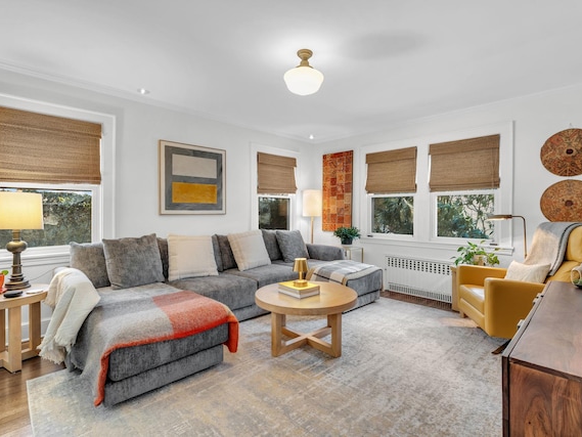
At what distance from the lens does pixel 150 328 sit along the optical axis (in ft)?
6.64

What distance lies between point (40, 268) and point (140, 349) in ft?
5.92

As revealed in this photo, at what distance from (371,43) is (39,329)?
137 inches

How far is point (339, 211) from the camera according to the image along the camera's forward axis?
5262 millimetres

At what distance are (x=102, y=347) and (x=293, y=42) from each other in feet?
7.87

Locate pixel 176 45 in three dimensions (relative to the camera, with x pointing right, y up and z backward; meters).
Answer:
(-0.88, 1.33, -2.44)

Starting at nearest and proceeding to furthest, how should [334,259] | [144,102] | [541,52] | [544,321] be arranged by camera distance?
[544,321]
[541,52]
[144,102]
[334,259]

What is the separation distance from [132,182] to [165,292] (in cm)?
145

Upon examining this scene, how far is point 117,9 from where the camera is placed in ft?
6.60

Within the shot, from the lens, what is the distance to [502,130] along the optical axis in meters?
3.53

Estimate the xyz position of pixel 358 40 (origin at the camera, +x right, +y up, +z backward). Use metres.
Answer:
(0.50, 1.32, -2.32)

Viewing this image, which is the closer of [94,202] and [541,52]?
[541,52]

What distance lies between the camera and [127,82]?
3139 mm

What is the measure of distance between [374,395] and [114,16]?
9.77 feet

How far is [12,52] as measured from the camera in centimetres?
259

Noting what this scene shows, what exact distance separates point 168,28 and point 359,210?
11.8ft

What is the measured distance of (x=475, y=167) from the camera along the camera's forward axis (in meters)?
3.75

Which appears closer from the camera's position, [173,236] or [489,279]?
[489,279]

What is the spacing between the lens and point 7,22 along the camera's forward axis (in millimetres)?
2180

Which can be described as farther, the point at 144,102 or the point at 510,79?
the point at 144,102

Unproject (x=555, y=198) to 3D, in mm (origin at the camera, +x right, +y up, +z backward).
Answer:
(2747, 211, -3167)

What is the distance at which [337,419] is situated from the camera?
5.84 ft

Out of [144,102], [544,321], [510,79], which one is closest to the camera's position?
[544,321]
